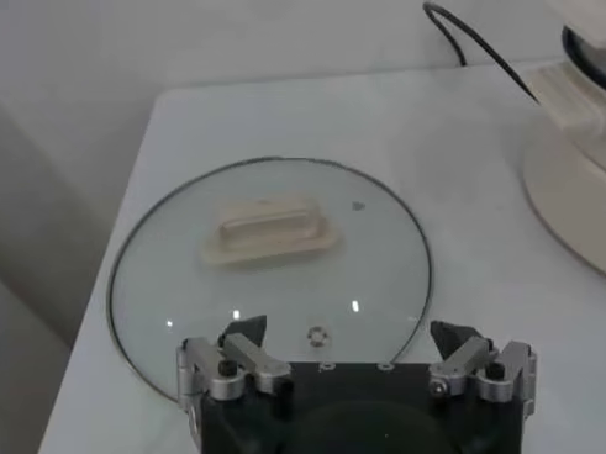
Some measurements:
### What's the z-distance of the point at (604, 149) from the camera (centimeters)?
28.6 cm

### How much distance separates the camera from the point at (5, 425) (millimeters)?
623 mm

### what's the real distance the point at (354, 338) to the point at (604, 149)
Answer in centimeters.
23.4 cm

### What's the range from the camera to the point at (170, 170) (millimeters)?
460 mm

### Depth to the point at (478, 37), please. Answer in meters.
0.453 m

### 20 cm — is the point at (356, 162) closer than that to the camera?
Nope

